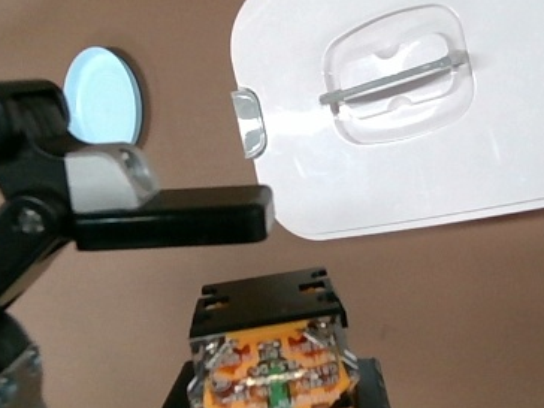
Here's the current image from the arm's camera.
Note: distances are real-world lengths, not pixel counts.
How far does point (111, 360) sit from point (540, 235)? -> The distance is about 76.1 centimeters.
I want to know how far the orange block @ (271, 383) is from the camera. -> I'd estimate 12.3 centimeters.
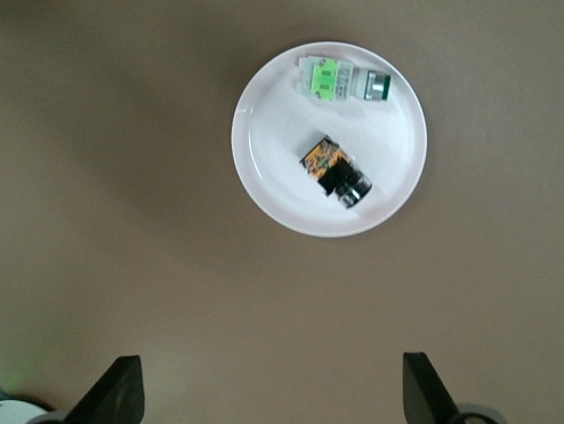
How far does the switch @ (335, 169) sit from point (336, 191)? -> The distance is about 2.1 centimeters.
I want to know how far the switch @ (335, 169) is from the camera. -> I'd estimate 40.9 centimeters.
